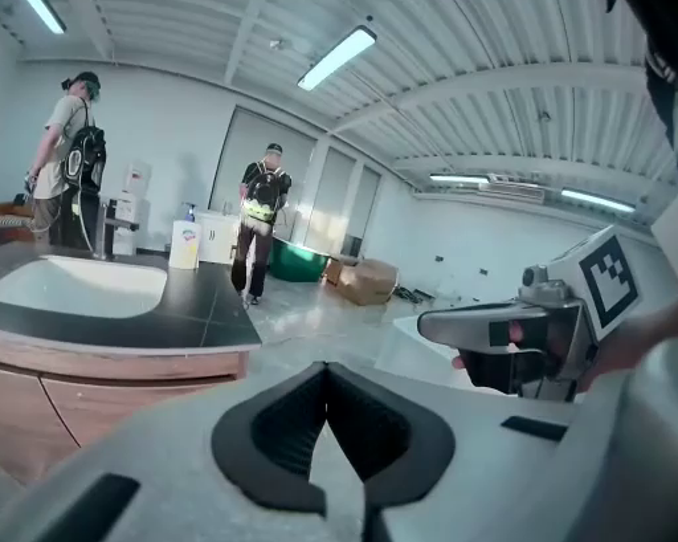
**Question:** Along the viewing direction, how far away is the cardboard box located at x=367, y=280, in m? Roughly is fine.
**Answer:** 2.98

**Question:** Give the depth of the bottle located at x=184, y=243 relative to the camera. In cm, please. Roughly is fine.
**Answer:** 50

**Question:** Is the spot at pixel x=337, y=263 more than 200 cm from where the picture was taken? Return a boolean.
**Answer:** True

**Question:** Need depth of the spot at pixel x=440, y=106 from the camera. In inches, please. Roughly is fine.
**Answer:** 78

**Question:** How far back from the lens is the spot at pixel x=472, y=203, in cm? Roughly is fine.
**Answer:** 413

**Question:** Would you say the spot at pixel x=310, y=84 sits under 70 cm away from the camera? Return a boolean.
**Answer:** False

